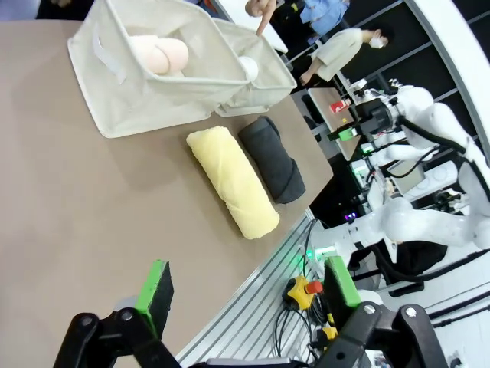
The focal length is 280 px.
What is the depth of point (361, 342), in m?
0.08
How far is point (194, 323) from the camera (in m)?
0.37
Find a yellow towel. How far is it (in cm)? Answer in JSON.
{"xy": [227, 166], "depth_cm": 48.2}
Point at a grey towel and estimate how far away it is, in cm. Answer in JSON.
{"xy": [259, 137], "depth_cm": 62.3}
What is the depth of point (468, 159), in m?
0.56
